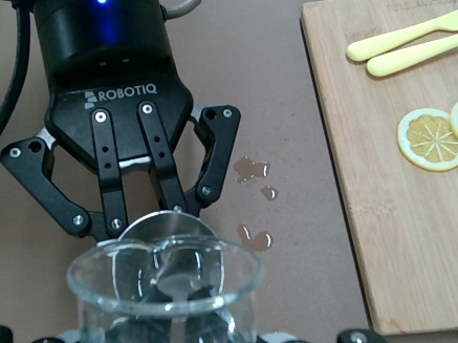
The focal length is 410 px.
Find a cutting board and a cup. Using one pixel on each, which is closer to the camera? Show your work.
Cutting board: pixel (448, 242), depth ~ 30.1 cm
Cup: pixel (169, 337), depth ~ 11.1 cm
Compare the depths: 11.1 < 30.1
Closer to the camera: cup
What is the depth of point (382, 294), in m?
0.29
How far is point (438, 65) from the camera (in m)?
0.37
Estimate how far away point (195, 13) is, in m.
0.47
